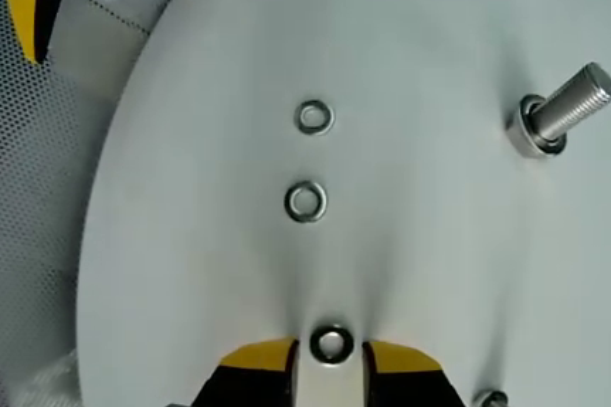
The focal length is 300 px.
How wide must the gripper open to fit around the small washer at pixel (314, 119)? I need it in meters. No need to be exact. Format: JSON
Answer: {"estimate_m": 0.02}
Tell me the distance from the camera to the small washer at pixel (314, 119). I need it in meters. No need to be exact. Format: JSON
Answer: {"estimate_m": 0.14}
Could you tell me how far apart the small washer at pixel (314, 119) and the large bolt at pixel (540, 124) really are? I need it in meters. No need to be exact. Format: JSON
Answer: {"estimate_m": 0.12}
